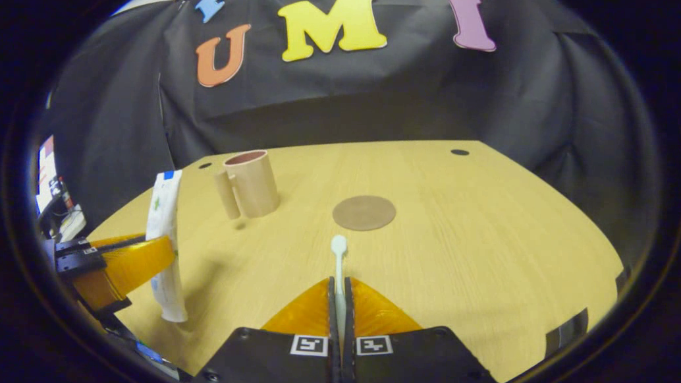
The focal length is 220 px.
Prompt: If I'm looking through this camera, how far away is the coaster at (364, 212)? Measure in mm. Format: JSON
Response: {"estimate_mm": 318}

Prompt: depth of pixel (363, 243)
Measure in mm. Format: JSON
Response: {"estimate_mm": 254}

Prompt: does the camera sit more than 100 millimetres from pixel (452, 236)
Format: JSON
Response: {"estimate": true}

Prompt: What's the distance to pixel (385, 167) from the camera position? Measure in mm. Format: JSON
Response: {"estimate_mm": 488}

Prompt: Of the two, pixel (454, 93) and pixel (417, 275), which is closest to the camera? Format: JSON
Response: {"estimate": "pixel (417, 275)"}

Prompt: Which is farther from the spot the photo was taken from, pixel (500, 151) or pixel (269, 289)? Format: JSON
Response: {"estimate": "pixel (500, 151)"}

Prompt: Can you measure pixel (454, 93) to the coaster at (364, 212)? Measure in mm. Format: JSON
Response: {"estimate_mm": 535}

